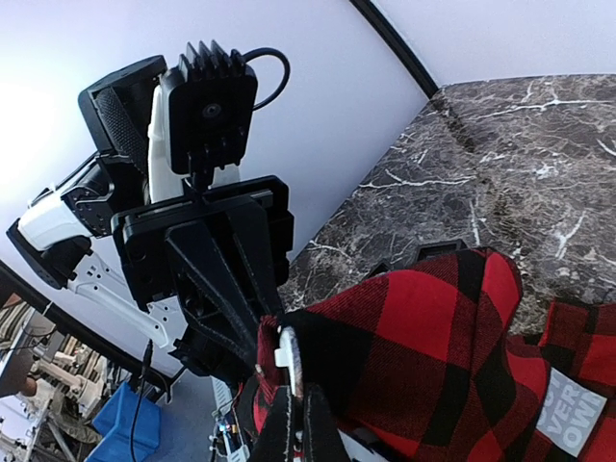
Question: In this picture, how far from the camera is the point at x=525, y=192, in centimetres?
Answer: around 35.9 cm

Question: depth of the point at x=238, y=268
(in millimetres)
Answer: around 148 mm

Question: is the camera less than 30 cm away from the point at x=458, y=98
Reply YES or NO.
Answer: NO

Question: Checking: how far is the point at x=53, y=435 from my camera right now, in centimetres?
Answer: around 230.1 cm

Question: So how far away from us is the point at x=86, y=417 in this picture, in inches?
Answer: around 39.1 in

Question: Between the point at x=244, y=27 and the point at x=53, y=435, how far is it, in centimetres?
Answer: around 392.5 cm

